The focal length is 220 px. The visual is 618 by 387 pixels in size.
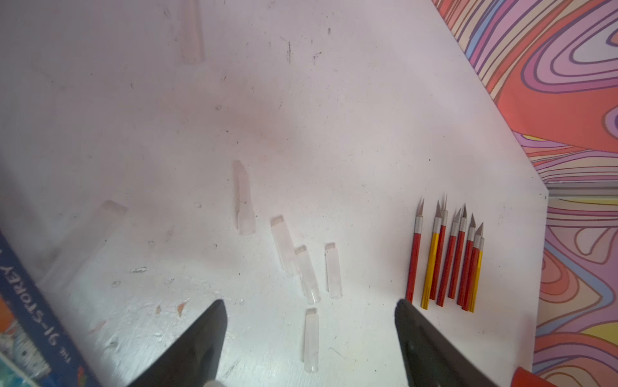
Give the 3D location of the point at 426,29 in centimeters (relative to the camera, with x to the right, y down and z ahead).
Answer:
(16.0, -20.6, 29.5)

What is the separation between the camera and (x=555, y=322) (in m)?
0.552

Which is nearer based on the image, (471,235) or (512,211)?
(471,235)

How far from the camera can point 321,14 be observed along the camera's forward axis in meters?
0.203

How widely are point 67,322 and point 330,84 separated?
0.776ft

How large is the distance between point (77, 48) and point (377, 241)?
265 mm

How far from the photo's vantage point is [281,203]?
179mm

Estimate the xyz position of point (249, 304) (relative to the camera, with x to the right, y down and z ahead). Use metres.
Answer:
(-0.046, 0.081, 0.164)

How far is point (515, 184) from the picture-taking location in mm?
472

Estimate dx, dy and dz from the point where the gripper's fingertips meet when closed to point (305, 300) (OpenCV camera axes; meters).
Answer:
(-0.004, 0.039, 0.094)

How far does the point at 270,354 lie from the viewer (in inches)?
6.79

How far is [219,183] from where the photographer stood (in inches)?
6.04

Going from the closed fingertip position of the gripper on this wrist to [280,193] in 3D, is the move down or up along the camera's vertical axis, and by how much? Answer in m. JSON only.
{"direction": "up", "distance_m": 0.049}

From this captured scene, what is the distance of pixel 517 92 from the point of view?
1.396ft

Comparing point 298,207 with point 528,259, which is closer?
point 298,207

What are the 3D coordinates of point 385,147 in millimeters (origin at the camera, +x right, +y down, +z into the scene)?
(86, -46, 247)

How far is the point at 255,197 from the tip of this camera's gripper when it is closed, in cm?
9.5

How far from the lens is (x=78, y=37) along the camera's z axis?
4.59 inches

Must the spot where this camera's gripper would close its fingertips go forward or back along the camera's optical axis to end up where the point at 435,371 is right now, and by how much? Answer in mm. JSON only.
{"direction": "back", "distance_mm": 28}

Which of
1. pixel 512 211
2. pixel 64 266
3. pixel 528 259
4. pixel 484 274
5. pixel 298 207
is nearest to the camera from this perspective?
pixel 64 266

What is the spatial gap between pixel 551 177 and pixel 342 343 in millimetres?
794

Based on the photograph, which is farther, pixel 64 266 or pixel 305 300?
pixel 305 300

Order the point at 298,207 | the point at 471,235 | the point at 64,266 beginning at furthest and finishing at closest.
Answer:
1. the point at 471,235
2. the point at 298,207
3. the point at 64,266

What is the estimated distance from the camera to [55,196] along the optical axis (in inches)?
4.38

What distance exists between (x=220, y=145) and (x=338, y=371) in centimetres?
22.1

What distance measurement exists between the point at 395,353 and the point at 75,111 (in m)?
0.344

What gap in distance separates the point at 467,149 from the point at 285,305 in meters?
0.362
